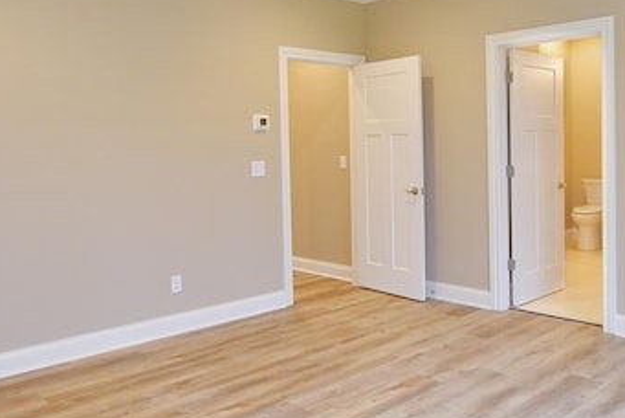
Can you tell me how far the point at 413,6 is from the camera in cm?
506

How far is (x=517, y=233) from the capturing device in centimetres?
477

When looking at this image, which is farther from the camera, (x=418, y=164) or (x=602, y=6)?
(x=418, y=164)

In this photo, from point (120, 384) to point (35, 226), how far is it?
1.10m

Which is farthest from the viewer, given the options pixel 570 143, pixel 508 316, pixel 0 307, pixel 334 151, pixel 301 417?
pixel 570 143

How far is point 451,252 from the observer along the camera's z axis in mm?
5045

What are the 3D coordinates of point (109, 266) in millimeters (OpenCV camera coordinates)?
(-1342, 371, 4183)

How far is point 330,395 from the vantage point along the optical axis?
3344 mm

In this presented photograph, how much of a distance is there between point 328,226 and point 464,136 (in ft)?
6.18

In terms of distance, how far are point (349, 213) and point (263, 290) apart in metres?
1.36

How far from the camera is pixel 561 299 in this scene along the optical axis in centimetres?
492

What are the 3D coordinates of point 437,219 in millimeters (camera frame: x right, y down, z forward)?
(1082, 80, 5125)

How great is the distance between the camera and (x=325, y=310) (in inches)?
195

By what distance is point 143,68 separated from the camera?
4215 millimetres

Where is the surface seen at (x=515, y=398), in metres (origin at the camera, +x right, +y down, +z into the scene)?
(1.07, 0.99, 3.16)

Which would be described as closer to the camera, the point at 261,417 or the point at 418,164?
the point at 261,417

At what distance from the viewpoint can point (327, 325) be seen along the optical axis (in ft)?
15.0

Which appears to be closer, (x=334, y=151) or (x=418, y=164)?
(x=418, y=164)

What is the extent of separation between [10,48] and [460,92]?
10.6 feet

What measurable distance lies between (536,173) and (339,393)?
2.65 meters

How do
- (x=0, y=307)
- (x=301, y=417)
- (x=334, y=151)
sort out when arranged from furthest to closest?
1. (x=334, y=151)
2. (x=0, y=307)
3. (x=301, y=417)

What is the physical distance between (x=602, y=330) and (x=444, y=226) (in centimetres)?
149

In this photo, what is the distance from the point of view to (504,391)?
128 inches
